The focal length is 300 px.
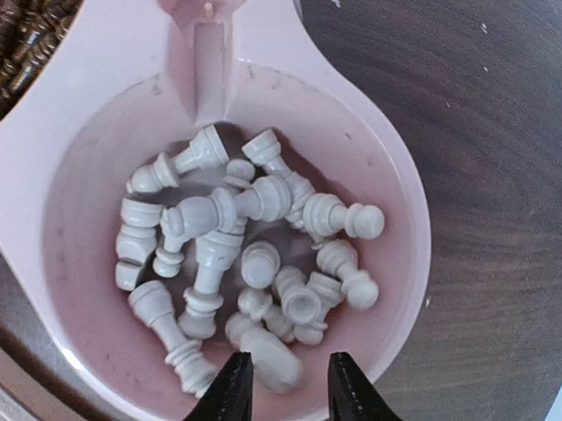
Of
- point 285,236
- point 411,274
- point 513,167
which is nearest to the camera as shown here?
point 411,274

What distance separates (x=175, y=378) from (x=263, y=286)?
5.6 cm

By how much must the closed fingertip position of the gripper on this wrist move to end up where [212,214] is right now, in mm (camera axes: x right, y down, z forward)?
(-28, -52, 13)

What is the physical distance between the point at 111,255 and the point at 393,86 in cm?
16.0

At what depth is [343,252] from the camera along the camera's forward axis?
11.5cm

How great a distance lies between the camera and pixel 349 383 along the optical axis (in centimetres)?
7.1

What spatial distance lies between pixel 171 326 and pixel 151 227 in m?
0.042

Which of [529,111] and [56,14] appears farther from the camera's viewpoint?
[529,111]

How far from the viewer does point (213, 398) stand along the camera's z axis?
0.211ft

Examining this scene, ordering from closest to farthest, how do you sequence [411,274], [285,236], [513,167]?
[411,274] → [285,236] → [513,167]

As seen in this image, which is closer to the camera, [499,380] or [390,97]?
[390,97]

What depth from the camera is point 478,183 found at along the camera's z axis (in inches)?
5.96

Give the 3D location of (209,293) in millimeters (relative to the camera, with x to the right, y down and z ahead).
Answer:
(-31, 35, 117)

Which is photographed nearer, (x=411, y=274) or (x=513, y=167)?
(x=411, y=274)

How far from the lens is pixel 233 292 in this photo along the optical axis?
0.421 feet

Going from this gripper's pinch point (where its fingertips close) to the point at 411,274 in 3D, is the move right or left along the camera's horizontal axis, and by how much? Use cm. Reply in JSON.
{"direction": "right", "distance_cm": 4.2}

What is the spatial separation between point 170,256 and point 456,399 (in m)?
0.212

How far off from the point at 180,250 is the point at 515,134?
216 mm

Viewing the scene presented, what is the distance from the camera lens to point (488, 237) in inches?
6.08

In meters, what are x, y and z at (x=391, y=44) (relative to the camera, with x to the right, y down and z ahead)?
(0.058, -0.090, 0.140)

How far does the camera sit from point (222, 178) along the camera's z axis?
12.3 centimetres

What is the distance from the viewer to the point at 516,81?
15.6 centimetres

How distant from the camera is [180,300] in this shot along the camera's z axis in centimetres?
12.4

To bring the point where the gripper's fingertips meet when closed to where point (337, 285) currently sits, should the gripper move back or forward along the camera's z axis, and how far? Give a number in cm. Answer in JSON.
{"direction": "forward", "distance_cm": 2.2}

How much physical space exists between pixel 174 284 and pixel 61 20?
0.510 feet

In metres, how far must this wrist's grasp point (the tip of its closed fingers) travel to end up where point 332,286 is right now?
0.036

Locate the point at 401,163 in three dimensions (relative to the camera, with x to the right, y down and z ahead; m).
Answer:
(0.039, -0.015, 0.093)
